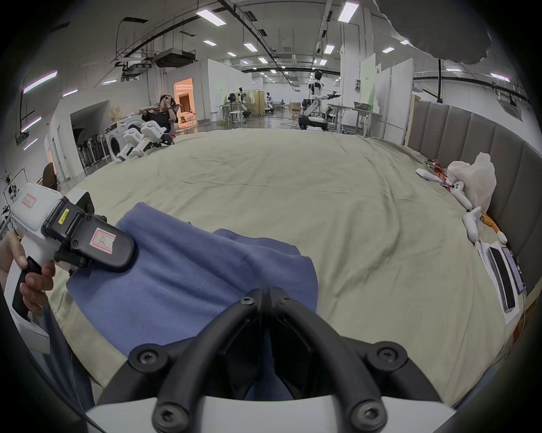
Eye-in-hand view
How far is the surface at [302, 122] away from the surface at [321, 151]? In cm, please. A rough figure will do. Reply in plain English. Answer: I'd say 366cm.
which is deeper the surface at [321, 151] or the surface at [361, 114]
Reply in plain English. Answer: The surface at [361, 114] is the more distant one.
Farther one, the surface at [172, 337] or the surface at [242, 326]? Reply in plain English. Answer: The surface at [172, 337] is deeper.
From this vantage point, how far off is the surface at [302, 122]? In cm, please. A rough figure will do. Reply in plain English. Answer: Roughly 349cm.
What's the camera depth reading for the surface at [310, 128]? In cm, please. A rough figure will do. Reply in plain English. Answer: Somewhere near 304cm.
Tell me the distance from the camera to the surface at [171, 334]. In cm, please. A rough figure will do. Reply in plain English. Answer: It's 10cm away.
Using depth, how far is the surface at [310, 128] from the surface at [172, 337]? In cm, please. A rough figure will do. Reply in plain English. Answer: Looks like 362cm.
